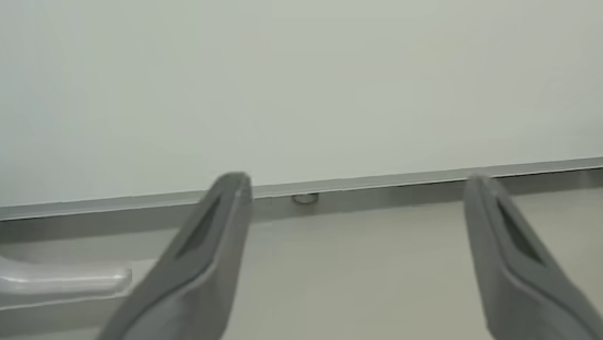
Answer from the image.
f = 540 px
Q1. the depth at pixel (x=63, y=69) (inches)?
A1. ~21.5 in.

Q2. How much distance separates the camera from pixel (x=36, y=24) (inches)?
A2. ~20.3 in.

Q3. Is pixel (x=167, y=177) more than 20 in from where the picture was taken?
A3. Yes.

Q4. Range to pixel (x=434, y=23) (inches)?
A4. ~22.5 in.

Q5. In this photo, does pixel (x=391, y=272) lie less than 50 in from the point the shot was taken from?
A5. Yes.

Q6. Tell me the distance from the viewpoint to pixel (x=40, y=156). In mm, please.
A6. ~607 mm.

